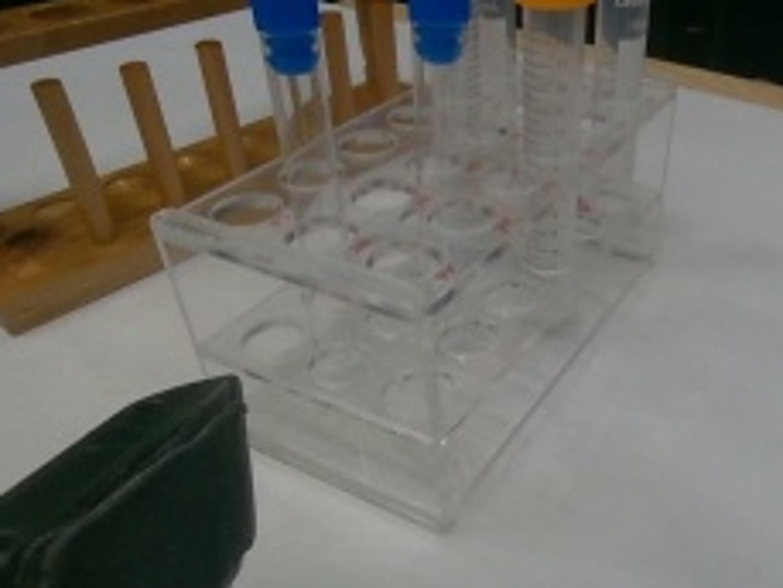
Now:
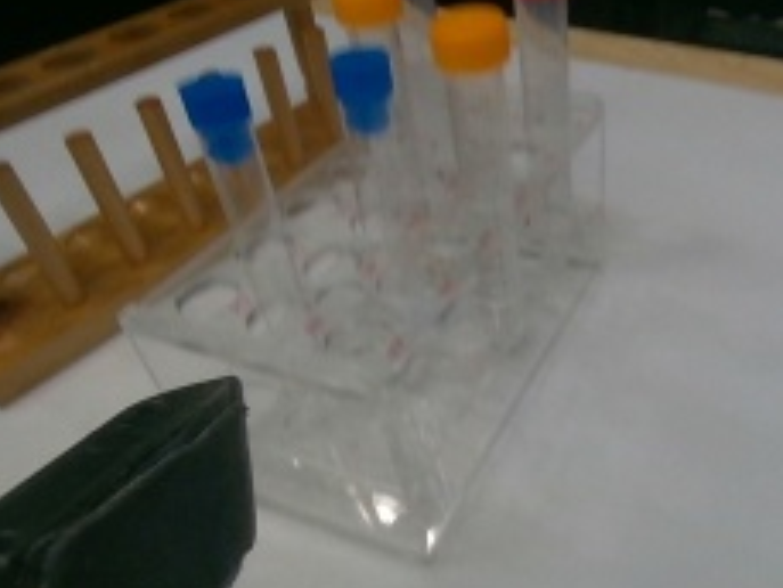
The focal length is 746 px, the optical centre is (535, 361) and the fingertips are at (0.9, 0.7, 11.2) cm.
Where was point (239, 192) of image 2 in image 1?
[296, 113]
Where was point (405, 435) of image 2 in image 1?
[440, 386]
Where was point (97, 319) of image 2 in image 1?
[126, 257]
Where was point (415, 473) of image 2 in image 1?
[447, 428]
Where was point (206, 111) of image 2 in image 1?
[276, 7]
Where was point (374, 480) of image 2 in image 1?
[402, 429]
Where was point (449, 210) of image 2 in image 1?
[510, 160]
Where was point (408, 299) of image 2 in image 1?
[461, 231]
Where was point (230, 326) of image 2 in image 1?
[269, 237]
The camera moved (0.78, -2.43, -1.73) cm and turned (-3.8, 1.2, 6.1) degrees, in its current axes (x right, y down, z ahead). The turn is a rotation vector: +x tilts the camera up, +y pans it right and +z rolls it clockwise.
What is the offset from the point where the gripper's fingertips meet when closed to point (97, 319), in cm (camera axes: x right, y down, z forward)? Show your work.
Same point in image 1: (126, 257)
Lens distortion: small
With the camera's turn undone = (126, 257) rotated by (3.8, -1.2, -6.1) degrees = (90, 251)
Parallax in y = 251 - 319 = -68 px
Pixels from centre = 251 - 361 = -110 px
Depth = (focal length × move down - pixels from centre × move ahead) / parallax = (746 × (-2.43) - (-110) × (-1.73)) / (-68) = (-1812.78 - 190.3) / (-68) = -2003.08 / (-68) = 29.5 cm
Right of the camera = (x - centre x) × depth / focal length = (97 - 535) × 29.5 / 746 = -17.3 cm
Down from the camera = (y - centre y) × depth / focal length = (319 - 361) × 29.5 / 746 = -1.7 cm
From the fingertips = (right, down, depth) - fingertips = (-17.3, -1.7, 29.5) - (0.9, 0.7, 11.2) = (-18.2, -2.4, 18.3) cm
If I closed now, would that point be between the fingertips? no
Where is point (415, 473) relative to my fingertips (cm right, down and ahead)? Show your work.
Same point in image 1: (447, 428)
Lens distortion: small
With the camera's turn undone = (447, 428) rotated by (3.8, -1.2, -6.1) degrees = (437, 388)
Parallax in y = 388 - 473 = -85 px
Pixels from centre = 388 - 361 = 27 px
Depth = (focal length × move down - pixels from centre × move ahead) / parallax = (746 × (-2.43) - 27 × (-1.73)) / (-85) = (-1812.78 - (-46.71)) / (-85) = -1766.07 / (-85) = 20.8 cm
Right of the camera = (x - centre x) × depth / focal length = (415 - 535) × 20.8 / 746 = -3.3 cm
Down from the camera = (y - centre y) × depth / focal length = (473 - 361) × 20.8 / 746 = 3.1 cm
From the fingertips = (right, down, depth) - fingertips = (-3.3, 3.1, 20.8) - (0.9, 0.7, 11.2) = (-4.2, 2.4, 9.6) cm
If I closed now, would that point be between the fingertips? no
